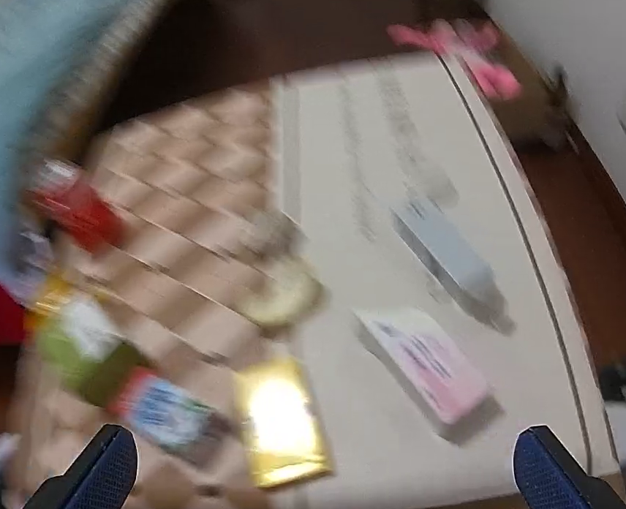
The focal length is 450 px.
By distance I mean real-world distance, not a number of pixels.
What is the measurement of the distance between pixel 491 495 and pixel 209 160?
0.500m

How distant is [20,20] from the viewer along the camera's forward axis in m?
1.355

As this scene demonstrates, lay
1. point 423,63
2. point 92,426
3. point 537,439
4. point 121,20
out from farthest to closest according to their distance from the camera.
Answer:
point 121,20
point 423,63
point 92,426
point 537,439

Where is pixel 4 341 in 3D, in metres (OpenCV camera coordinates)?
(-0.776, 0.195, 0.924)

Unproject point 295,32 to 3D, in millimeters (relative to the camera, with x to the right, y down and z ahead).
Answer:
(-77, -945, 1756)

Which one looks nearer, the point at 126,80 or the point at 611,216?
the point at 611,216

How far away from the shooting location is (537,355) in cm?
33.3

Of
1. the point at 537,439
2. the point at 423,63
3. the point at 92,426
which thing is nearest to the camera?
the point at 537,439

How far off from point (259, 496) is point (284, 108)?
492 mm

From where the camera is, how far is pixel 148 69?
6.149 feet

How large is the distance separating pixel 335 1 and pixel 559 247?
1621 mm

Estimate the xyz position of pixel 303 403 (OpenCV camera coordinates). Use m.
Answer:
(-0.008, 0.119, 0.350)

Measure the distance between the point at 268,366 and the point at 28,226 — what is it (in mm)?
609

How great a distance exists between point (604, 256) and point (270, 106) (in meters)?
0.762

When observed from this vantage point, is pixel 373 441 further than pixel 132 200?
No

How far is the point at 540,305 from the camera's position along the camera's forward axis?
1.176ft

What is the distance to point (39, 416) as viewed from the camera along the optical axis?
1.311 ft

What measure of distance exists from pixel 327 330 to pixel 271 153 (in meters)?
0.261

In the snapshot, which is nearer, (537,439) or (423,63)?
(537,439)

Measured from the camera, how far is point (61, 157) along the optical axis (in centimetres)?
84.2

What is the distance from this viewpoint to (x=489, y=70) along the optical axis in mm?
988

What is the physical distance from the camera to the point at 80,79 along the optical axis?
0.925m

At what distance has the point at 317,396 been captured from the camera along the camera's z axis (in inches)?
14.02
